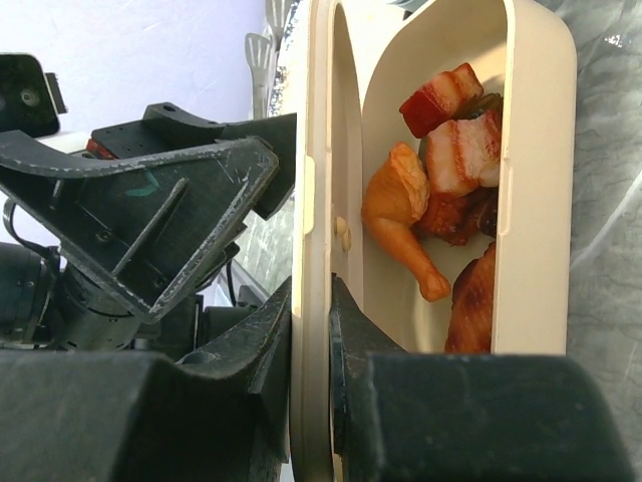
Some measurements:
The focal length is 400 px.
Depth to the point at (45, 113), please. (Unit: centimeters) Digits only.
21.3
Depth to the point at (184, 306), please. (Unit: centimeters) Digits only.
40.8
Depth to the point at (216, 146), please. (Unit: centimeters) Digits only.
14.3
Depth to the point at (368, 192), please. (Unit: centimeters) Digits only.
17.5
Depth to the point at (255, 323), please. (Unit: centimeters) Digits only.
9.8
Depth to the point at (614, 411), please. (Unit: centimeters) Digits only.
13.0
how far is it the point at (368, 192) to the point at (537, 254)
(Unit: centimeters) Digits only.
7.8
